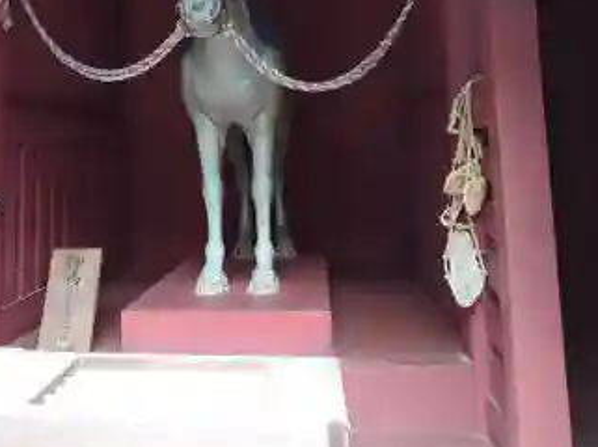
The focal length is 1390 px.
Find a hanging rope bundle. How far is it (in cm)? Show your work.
Location: (464, 203)
Endpoints: (464, 84), (464, 306)
Apparent size = 306 − 84 = 222 px
Physical size ≈ 66.2 cm
Depth = focal length × physical size ÷ apparent size = 1390 × 66.2 ÷ 222 = 414.5 cm
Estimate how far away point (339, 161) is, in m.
6.216
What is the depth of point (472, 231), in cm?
418.6
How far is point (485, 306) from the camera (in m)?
4.149
